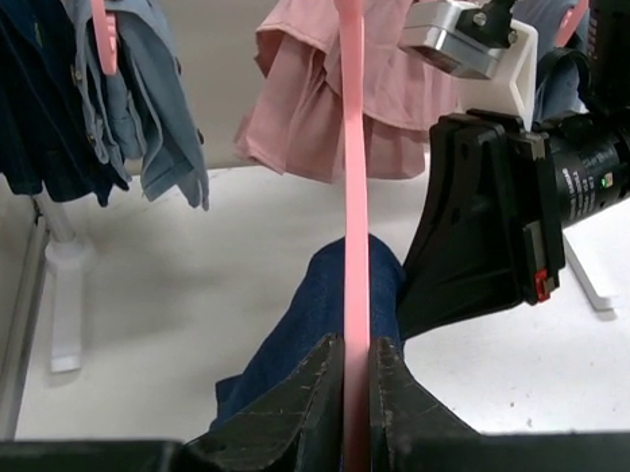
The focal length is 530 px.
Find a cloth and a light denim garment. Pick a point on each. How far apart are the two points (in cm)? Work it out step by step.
Cloth: pixel (14, 105), depth ≈ 45.3 cm
Light denim garment: pixel (136, 109), depth ≈ 46.9 cm
Difference across the image ≈ 10.0 cm
Depth difference = 46.9 − 45.3 = 1.6 cm
Distance = √(difference across the image² + depth difference²) = √(10.0² + 1.6²) = 10.1 cm
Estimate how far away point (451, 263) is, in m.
0.286
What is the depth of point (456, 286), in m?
0.294
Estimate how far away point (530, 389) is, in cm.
63.0
